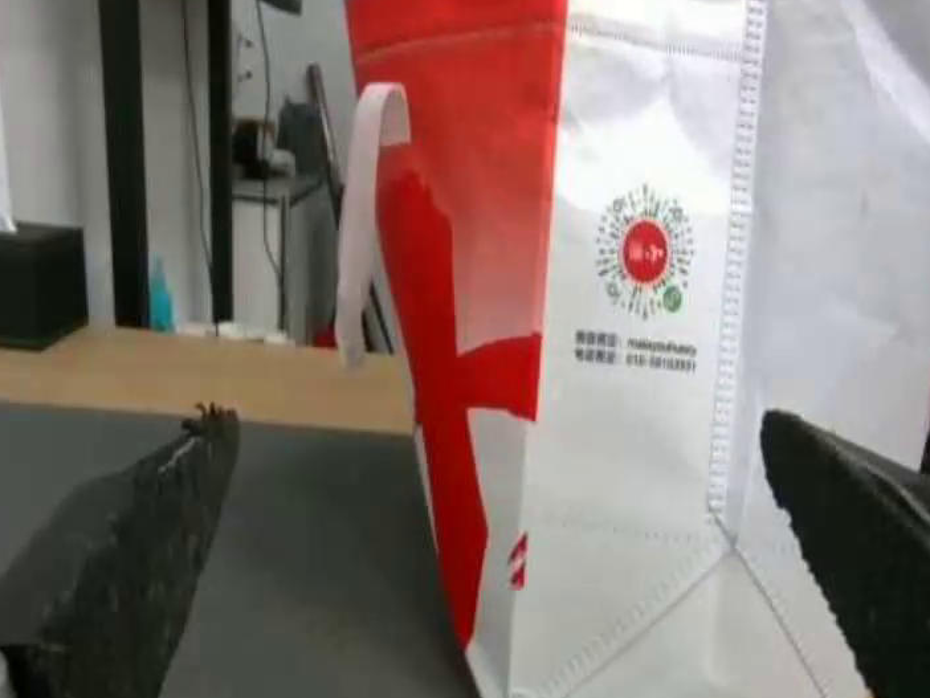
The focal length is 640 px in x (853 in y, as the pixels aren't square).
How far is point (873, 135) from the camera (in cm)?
29.0
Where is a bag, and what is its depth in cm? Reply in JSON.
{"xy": [668, 351], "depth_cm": 30.3}
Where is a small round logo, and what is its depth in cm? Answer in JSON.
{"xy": [644, 252], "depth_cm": 29.8}
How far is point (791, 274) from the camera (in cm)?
29.9
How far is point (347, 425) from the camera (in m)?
0.656
